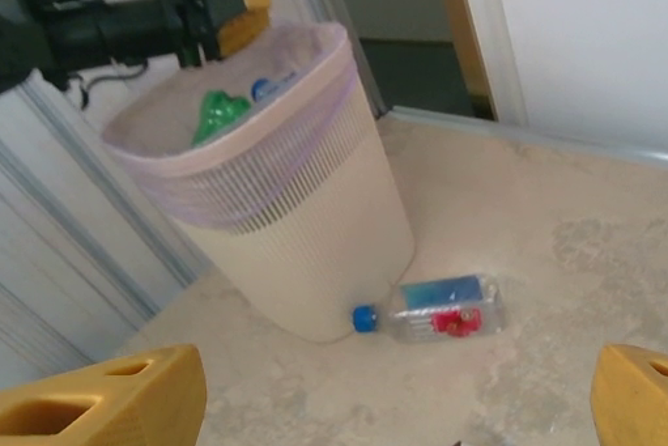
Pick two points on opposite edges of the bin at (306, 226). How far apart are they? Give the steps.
True size ≈ 23.6 cm
Edges: (202, 252), (367, 105)
Apparent size = √((367 − 202)² + (252 − 105)²) = 221 px
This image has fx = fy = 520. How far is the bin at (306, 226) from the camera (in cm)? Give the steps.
Distance from the camera = focal length × true size / apparent size = 520 × 23.6 / 221 = 55.5 cm
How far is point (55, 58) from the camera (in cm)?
42.2
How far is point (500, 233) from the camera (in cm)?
65.9
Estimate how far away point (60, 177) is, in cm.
70.2
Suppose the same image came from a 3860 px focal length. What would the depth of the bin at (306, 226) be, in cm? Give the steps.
Distance from the camera = focal length × true size / apparent size = 3860 × 23.6 / 221 = 412.2 cm
